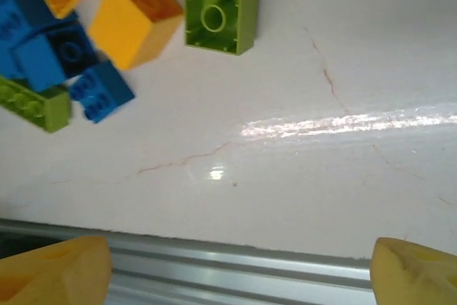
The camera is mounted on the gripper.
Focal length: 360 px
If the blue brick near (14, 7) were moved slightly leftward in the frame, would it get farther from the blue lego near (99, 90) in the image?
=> yes
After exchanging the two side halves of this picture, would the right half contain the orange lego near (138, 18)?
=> yes
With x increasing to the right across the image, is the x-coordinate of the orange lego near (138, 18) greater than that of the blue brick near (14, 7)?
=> yes
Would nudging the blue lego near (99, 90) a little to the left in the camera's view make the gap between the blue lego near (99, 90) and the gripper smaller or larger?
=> larger
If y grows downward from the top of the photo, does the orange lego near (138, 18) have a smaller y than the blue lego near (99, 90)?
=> yes
